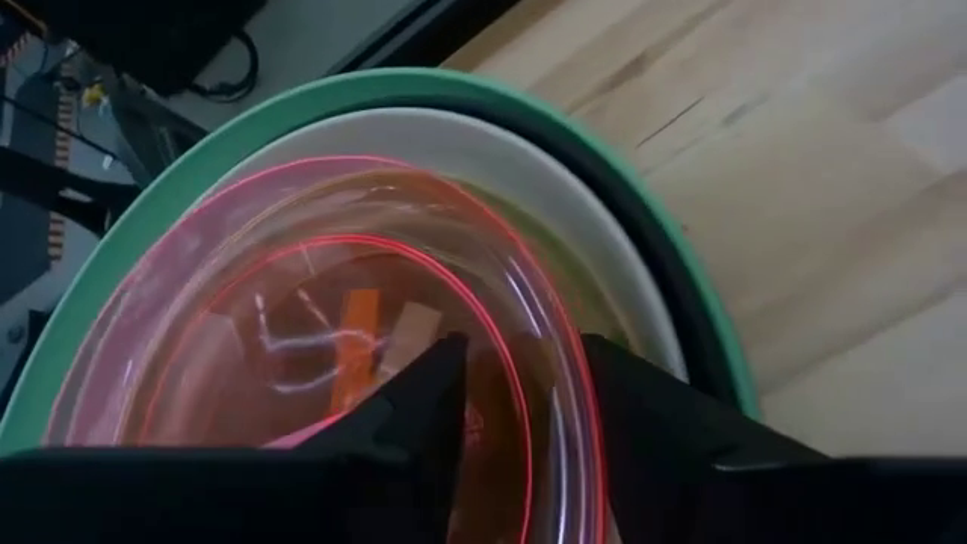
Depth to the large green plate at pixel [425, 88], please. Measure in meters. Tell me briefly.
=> 0.151 m or so.
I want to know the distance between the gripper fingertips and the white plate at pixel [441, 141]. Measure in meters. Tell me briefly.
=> I estimate 0.073 m.
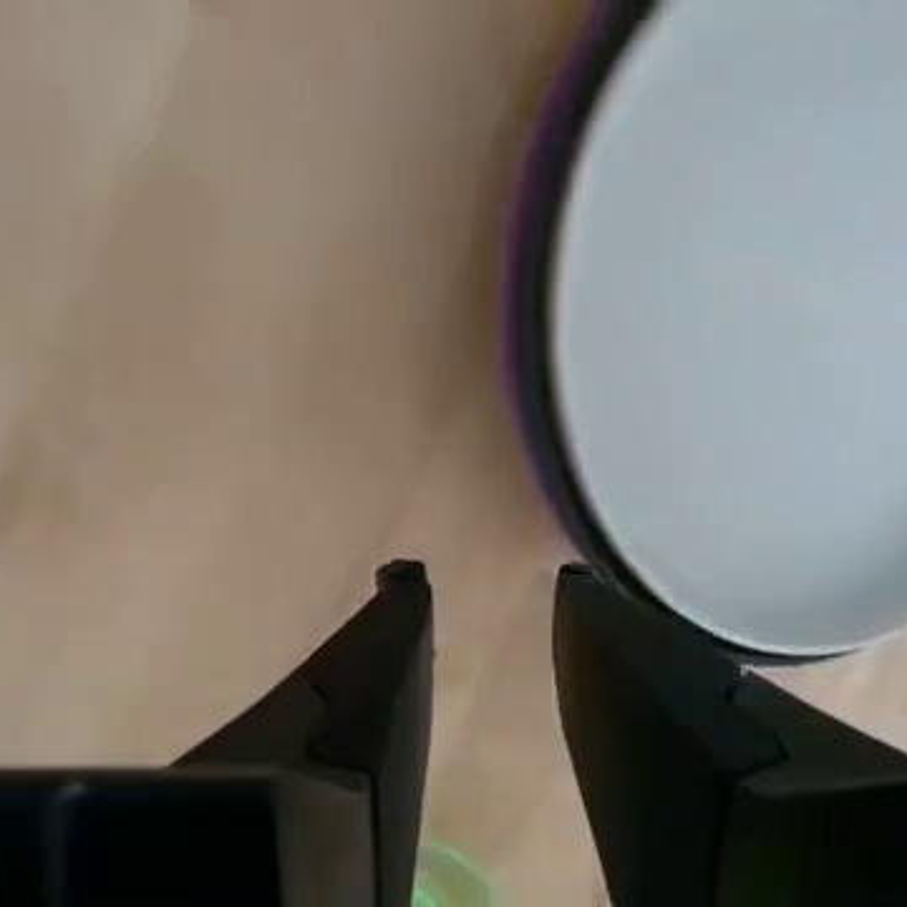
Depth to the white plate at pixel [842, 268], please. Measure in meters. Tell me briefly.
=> 0.236 m or so.
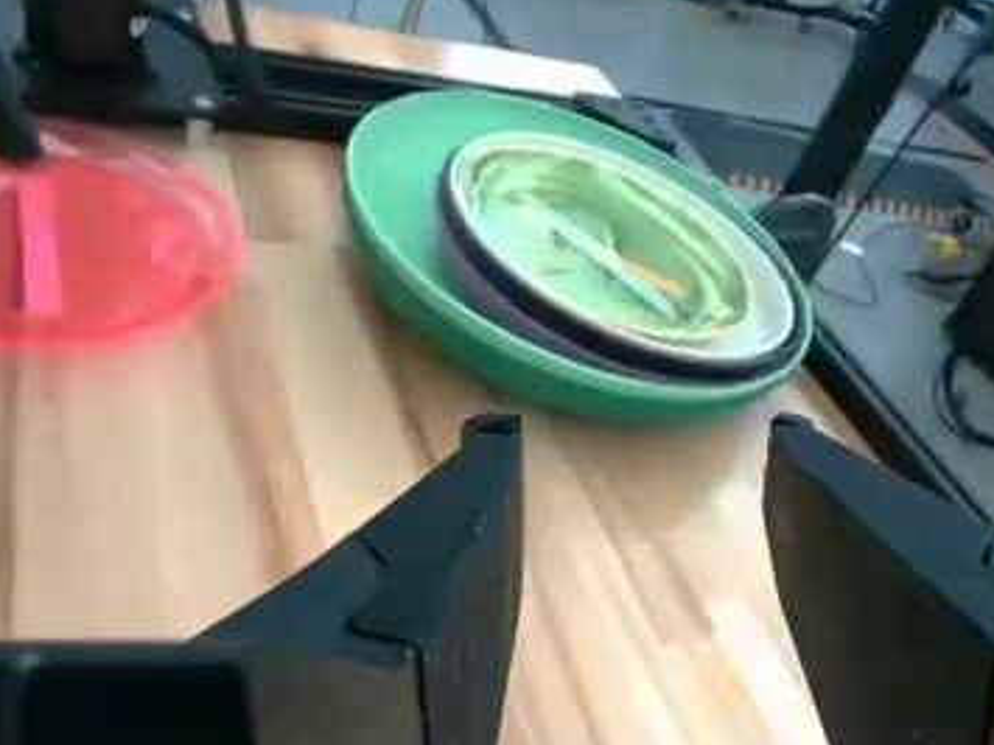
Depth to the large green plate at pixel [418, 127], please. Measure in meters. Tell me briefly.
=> 0.481 m or so.
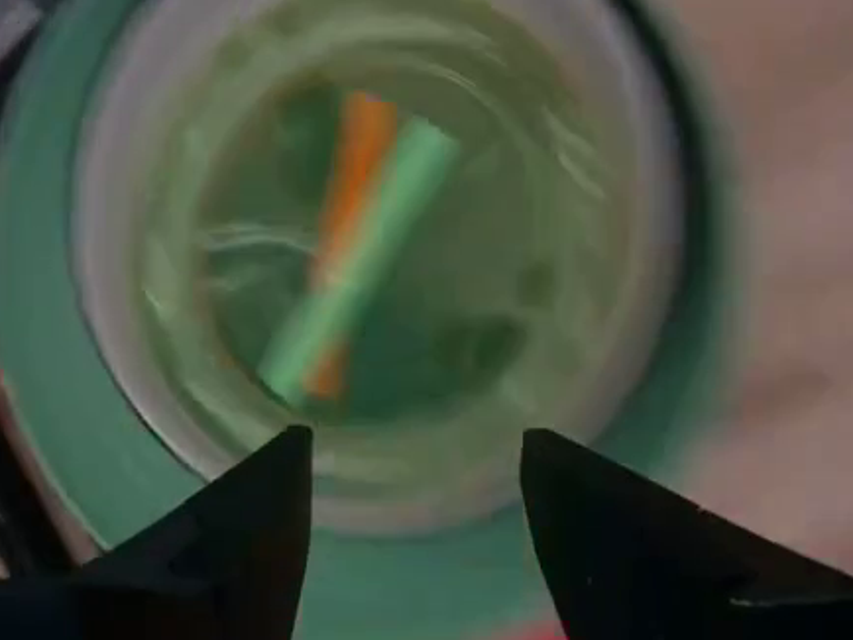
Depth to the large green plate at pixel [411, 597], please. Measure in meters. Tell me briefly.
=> 0.212 m or so.
